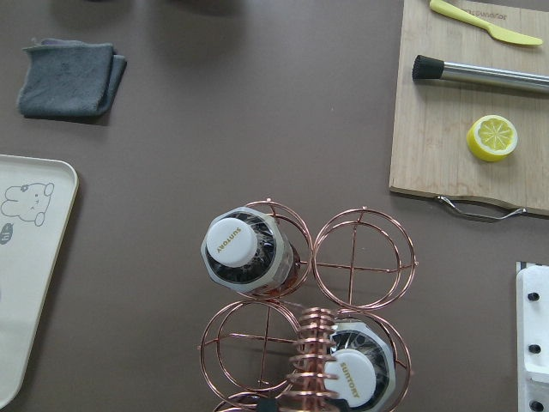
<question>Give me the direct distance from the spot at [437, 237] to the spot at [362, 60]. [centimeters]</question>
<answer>28.4</answer>
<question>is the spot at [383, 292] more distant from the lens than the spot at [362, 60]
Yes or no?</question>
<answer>no</answer>
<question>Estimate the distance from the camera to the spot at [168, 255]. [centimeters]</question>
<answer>50.5</answer>
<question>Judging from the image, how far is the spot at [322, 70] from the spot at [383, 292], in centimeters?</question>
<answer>33.0</answer>
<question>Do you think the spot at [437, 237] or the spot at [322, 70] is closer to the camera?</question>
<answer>spot at [437, 237]</answer>
